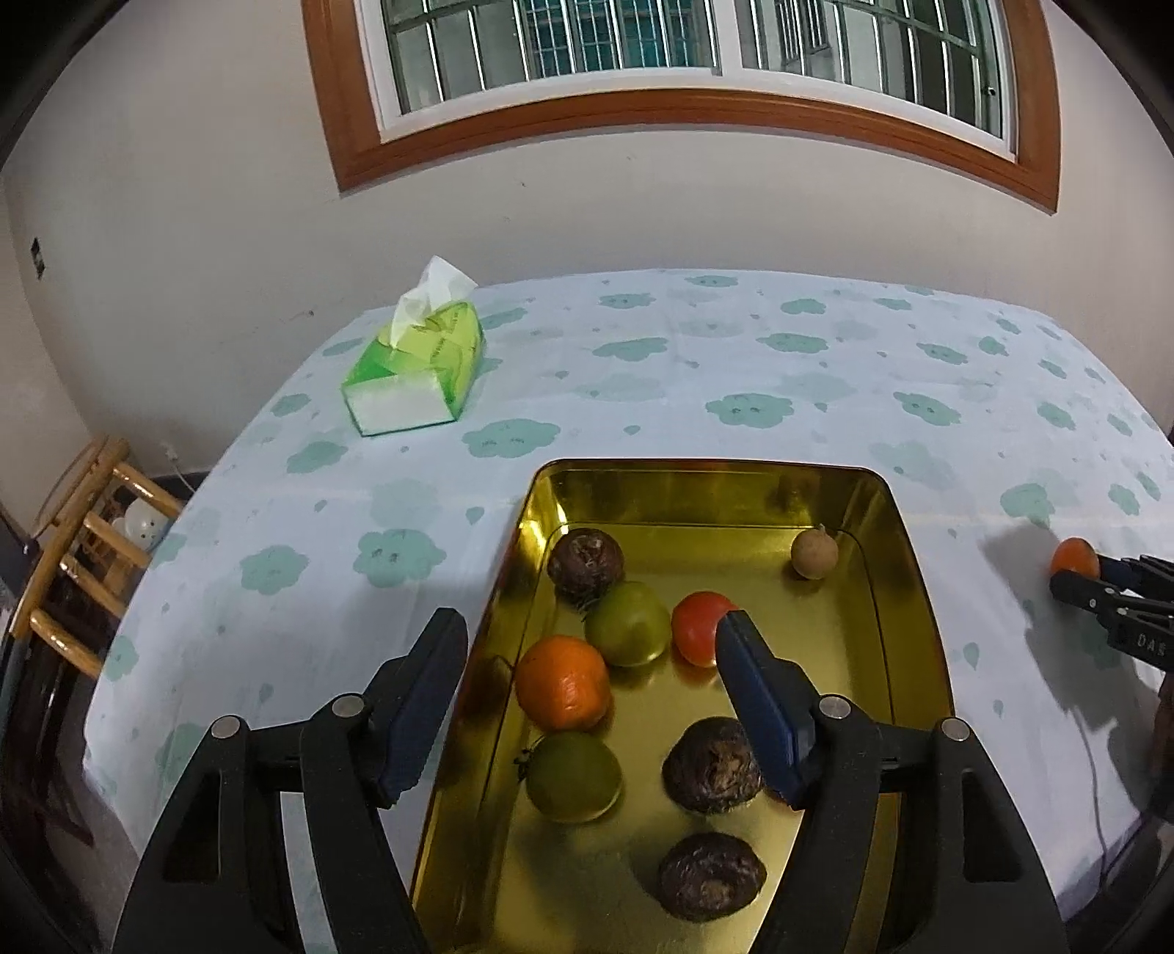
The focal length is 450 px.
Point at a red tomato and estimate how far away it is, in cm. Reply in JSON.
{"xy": [698, 614], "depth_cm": 17.9}
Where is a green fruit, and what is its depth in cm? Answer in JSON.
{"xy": [629, 624], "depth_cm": 17.8}
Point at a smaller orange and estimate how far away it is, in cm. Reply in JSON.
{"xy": [560, 677], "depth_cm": 15.6}
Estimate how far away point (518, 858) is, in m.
0.14
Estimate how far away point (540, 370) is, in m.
0.39
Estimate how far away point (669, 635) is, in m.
0.18
